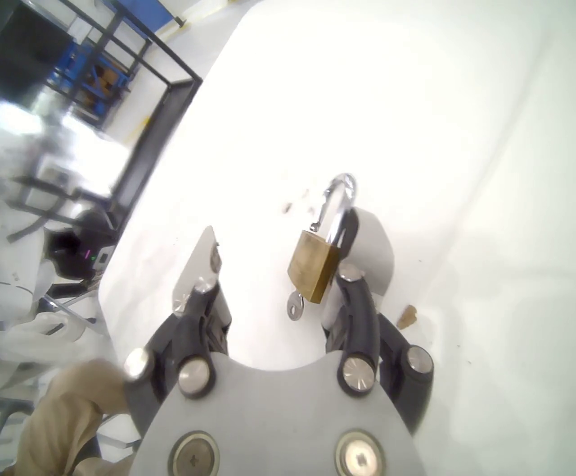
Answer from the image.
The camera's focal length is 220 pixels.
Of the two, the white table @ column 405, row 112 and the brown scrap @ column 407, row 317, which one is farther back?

The white table.

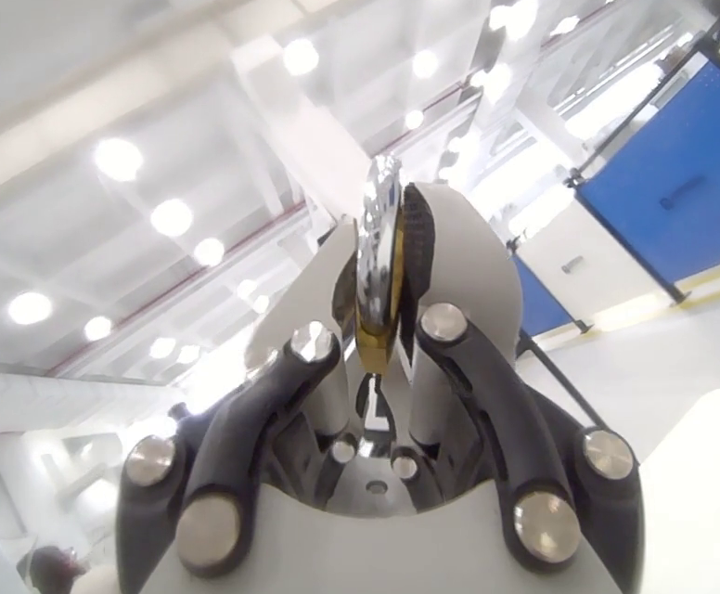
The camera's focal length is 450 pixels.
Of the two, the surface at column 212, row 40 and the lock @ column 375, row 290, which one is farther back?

The surface at column 212, row 40.

